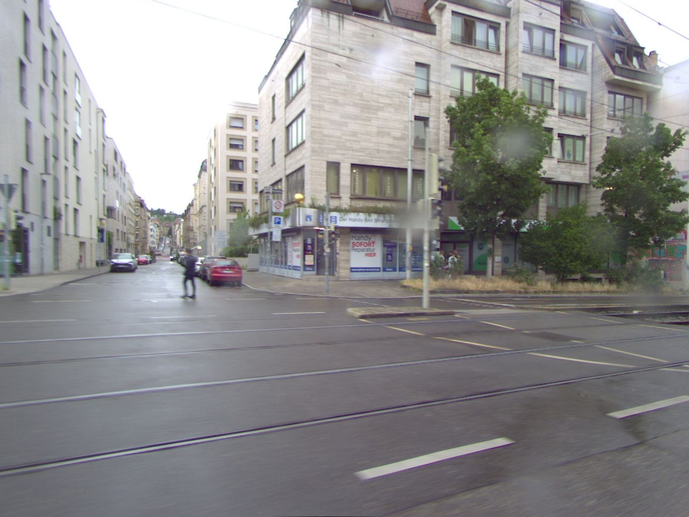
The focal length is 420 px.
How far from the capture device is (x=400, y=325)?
9.64 metres

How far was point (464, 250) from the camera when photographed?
28414 mm

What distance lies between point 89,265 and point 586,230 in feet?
147

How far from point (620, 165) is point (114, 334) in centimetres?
2867

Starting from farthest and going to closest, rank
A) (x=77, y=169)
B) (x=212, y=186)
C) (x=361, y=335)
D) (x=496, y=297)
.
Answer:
(x=212, y=186) > (x=77, y=169) > (x=496, y=297) > (x=361, y=335)

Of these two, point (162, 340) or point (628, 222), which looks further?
point (628, 222)

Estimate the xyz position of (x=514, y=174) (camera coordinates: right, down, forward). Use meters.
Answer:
(8.40, -4.00, 21.26)

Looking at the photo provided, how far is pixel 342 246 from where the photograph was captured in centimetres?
2448

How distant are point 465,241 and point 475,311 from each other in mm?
15933

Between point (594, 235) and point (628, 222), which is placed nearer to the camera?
point (594, 235)

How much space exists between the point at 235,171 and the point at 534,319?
51.7 metres

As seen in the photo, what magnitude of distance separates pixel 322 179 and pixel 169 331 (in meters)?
17.0

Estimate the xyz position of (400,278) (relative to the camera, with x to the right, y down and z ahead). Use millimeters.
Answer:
(3391, 1162, 26098)

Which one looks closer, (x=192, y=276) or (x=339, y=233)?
(x=192, y=276)

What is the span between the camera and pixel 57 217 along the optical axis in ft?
98.6

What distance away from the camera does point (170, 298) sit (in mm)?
15571

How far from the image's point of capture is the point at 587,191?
3178 cm

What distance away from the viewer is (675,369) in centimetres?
667

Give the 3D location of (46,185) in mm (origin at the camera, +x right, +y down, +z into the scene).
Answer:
(-19974, -4709, 27837)

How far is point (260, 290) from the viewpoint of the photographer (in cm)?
2055

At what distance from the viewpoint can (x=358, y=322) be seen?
10.0m

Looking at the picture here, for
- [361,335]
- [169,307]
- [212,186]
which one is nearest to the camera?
[361,335]

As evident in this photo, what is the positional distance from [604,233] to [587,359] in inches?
828
